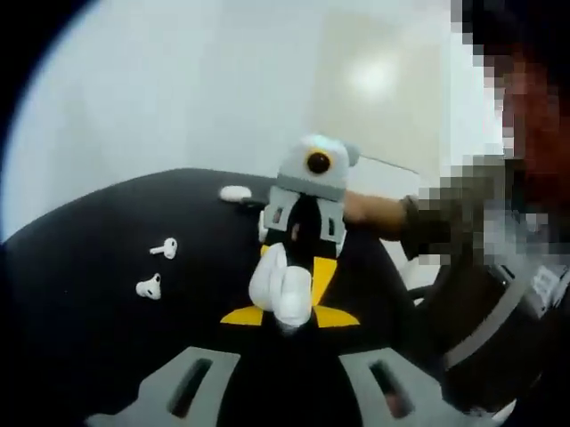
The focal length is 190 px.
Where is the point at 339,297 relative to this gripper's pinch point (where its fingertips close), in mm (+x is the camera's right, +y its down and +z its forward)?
(45, 17, 26)

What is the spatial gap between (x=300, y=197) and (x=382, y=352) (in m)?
0.17

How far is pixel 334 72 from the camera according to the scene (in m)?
0.56

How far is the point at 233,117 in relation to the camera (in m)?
0.66

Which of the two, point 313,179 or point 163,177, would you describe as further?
point 163,177

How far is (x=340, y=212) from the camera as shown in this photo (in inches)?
7.54

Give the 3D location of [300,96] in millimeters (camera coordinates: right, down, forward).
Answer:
(37, -470, 612)

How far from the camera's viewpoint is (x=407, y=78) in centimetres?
50.9

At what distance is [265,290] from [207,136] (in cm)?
79.4

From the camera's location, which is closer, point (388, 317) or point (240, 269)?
point (388, 317)

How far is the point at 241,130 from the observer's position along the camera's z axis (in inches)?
26.81

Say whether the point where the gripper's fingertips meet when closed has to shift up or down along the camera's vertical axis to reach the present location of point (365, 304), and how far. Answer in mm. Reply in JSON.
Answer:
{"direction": "down", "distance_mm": 24}

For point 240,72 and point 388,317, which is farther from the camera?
point 240,72

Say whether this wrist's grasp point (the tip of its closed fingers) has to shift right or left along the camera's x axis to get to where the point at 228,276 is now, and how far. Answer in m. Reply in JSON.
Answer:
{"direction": "left", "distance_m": 0.053}

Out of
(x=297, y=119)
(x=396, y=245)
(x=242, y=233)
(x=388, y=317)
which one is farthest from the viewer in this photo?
(x=396, y=245)

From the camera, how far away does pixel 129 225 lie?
0.20 m

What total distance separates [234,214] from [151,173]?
529 millimetres

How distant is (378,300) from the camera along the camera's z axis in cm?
14.9

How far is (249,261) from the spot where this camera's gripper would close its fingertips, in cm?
7.2

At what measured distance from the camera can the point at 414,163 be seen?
25.78 inches

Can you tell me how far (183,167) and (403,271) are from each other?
1.15 m

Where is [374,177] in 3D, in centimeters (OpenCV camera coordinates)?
(33.6, -16.8, 69.5)

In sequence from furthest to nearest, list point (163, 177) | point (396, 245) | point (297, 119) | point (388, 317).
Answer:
1. point (396, 245)
2. point (297, 119)
3. point (163, 177)
4. point (388, 317)

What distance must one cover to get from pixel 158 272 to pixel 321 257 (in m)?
0.15

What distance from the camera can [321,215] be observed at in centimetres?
18.4

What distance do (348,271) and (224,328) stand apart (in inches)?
5.76

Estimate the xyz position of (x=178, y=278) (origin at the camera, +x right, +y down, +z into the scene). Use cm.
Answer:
(-9.7, 5.2, 13.7)
